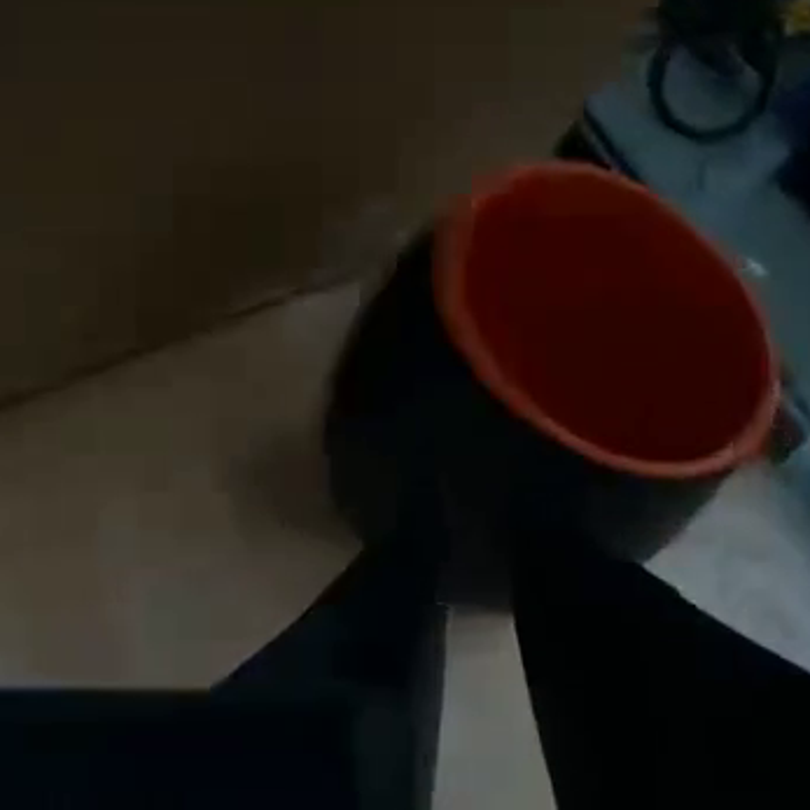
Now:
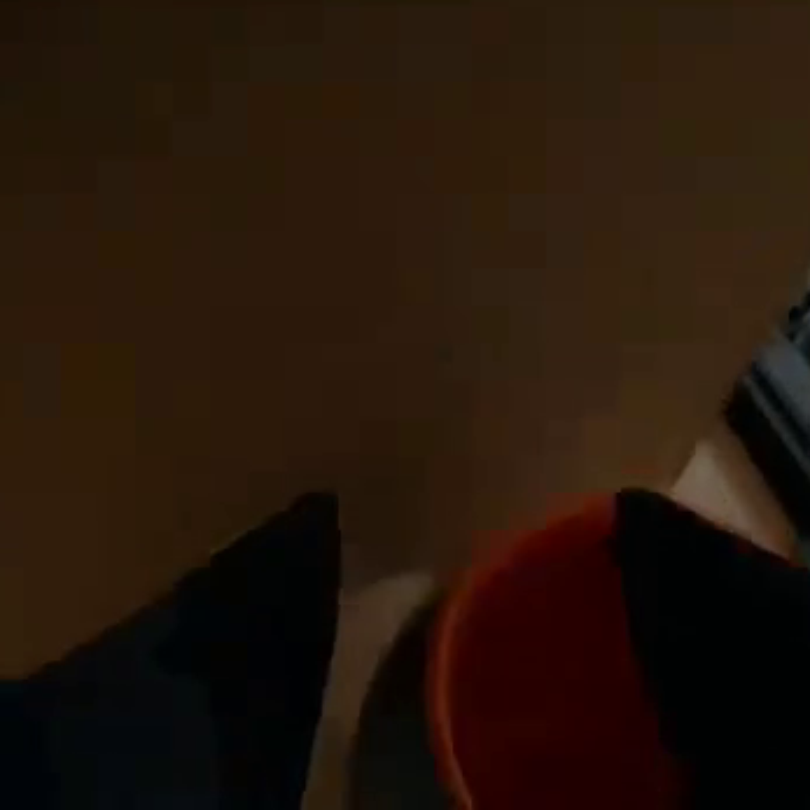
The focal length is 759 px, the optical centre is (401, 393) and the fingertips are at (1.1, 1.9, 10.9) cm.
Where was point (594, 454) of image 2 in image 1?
[470, 156]
